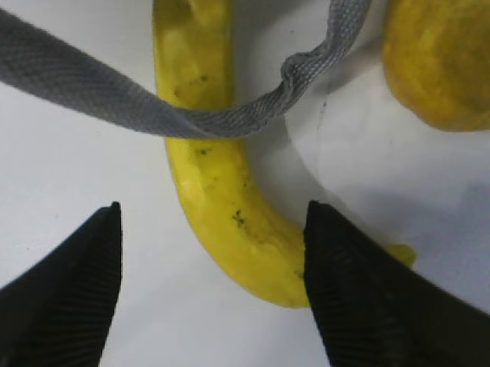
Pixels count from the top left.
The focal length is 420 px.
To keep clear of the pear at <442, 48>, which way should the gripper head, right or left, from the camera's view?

left

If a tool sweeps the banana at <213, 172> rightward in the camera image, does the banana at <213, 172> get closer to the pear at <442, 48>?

yes

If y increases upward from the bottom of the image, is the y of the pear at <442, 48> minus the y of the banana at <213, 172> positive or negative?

positive

